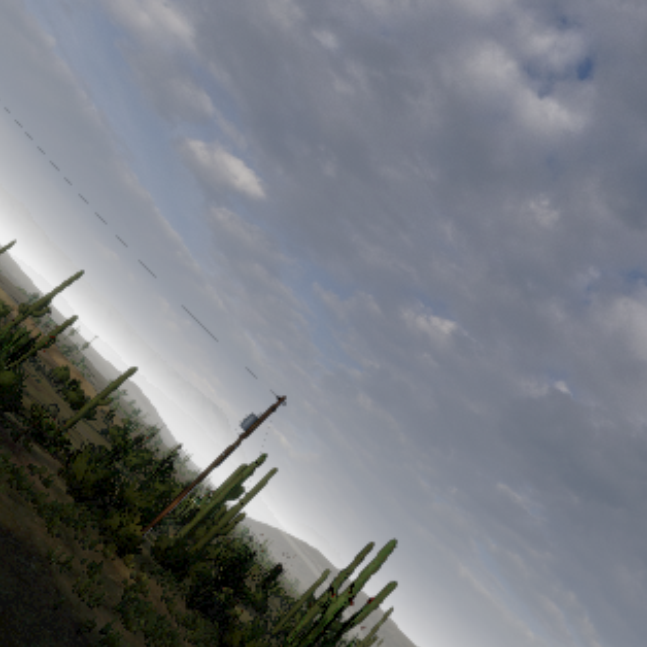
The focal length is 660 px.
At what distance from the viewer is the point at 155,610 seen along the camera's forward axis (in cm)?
2240

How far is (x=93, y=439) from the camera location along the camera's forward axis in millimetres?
61453

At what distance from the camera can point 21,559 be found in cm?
1635

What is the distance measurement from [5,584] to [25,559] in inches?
107

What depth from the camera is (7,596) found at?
13.4 meters

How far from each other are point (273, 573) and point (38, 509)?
196 feet

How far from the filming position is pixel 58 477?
2668 cm

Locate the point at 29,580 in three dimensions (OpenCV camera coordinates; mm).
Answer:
(-6249, 5480, 15579)

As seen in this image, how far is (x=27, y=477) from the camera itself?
22.9 metres

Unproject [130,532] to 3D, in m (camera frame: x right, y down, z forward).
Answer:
(-6.42, 7.03, 24.08)

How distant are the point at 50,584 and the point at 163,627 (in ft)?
20.6

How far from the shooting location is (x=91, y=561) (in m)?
21.7

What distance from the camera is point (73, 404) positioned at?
6798 cm

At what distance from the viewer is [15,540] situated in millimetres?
16879

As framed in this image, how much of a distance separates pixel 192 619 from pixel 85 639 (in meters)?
11.6

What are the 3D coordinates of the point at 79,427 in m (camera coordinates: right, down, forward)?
(-20.36, 8.50, 59.77)
